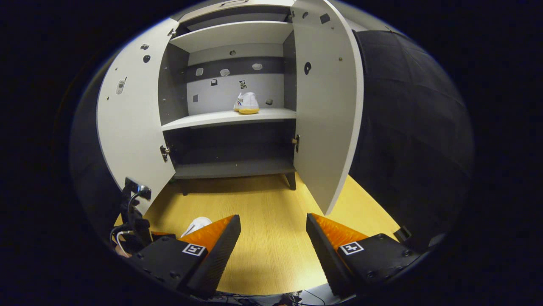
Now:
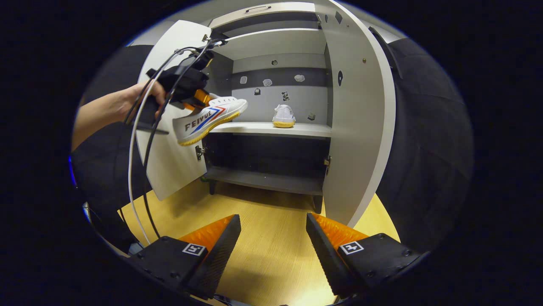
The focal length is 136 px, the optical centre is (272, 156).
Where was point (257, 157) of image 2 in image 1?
[220, 148]
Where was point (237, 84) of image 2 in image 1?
[193, 77]
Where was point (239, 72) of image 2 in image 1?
[195, 65]
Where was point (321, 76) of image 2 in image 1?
[278, 64]
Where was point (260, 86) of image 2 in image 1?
[217, 76]
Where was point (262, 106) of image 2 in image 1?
[220, 96]
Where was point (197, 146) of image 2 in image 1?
[161, 146]
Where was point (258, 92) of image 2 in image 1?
[214, 82]
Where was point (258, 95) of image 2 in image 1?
[215, 85]
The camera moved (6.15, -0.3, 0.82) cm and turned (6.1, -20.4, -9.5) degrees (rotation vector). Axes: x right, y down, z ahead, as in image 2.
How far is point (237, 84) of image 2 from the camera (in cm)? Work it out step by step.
Same point in image 1: (193, 77)
Lens distortion: too large to triangulate
Estimated depth ≈ 61.0 cm
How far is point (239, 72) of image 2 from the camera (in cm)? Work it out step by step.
Same point in image 1: (195, 65)
Lens distortion: too large to triangulate
Estimated depth ≈ 58.1 cm
